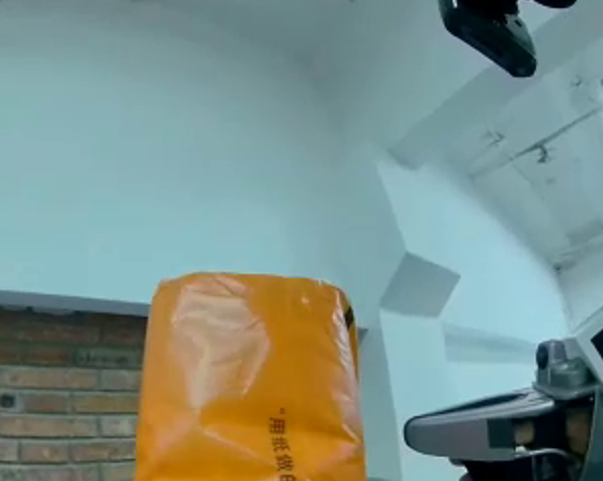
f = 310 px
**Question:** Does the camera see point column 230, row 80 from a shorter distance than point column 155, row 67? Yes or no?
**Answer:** No.

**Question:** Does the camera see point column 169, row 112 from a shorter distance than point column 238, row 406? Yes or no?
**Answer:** No.

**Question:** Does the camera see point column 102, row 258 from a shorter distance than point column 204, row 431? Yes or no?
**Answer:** No.

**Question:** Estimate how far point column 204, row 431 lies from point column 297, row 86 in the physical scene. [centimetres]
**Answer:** 181.0

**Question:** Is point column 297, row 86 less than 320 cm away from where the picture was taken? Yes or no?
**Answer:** Yes.

